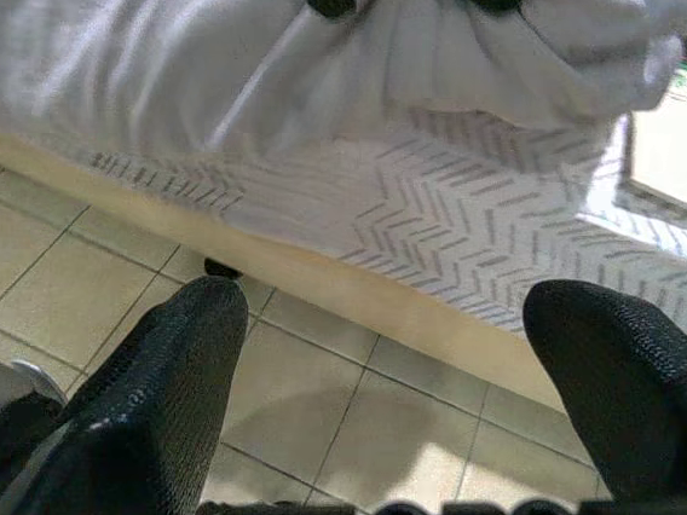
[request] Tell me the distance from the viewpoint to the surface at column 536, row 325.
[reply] That's 10.1 cm.
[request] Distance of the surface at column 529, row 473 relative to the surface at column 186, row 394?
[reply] Close to 72.6 cm.
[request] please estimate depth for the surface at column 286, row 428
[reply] Roughly 69.4 cm from the viewpoint.
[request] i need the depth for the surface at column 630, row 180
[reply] That's 37.2 cm.
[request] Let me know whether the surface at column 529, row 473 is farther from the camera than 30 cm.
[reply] Yes.
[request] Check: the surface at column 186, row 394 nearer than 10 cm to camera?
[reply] Yes.
